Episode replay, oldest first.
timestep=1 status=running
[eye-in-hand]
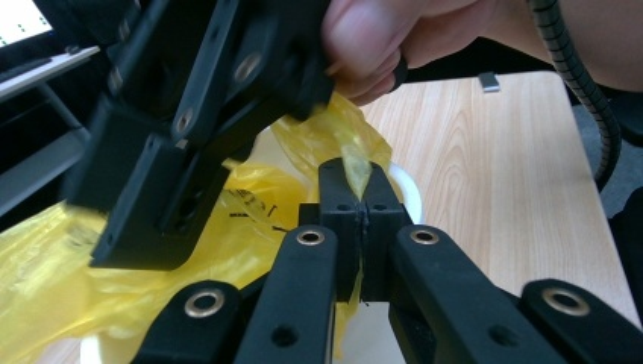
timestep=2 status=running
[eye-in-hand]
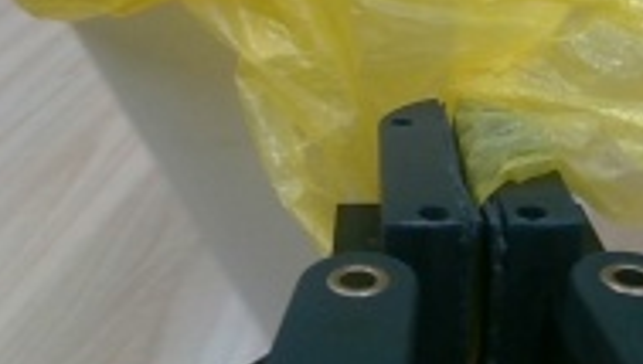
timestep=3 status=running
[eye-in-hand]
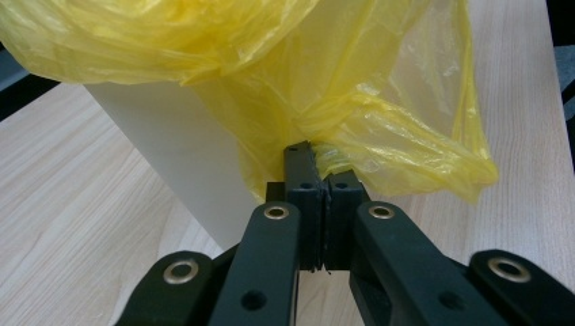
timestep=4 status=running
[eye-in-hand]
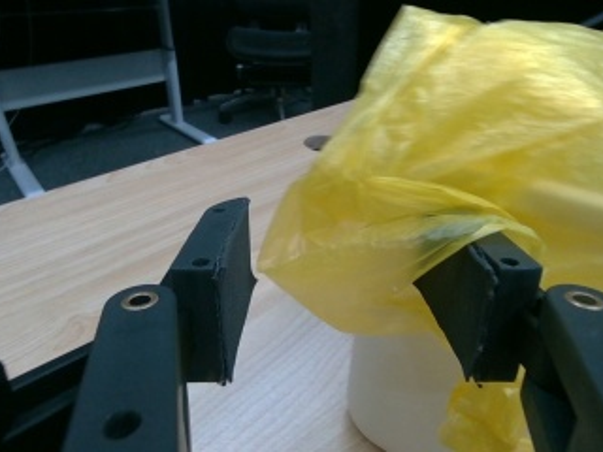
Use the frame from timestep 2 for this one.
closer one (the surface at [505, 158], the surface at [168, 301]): The surface at [505, 158]
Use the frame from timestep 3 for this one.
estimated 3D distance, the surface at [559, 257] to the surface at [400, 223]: 157 mm
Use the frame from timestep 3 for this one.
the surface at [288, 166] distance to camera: 96 mm
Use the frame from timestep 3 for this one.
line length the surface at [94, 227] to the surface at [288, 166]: 213 mm
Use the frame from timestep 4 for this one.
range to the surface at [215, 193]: 382 mm
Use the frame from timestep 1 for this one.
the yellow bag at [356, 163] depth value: 101 mm
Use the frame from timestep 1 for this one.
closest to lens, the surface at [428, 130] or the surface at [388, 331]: The surface at [388, 331]
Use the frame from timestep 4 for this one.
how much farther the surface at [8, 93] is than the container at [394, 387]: 1416 mm
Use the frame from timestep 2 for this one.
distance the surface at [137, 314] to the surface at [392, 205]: 205 mm
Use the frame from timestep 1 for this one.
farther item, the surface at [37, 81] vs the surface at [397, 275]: The surface at [37, 81]
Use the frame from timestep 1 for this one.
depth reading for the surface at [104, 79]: 1937 mm
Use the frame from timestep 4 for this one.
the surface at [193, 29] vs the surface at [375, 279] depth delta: 1943 mm
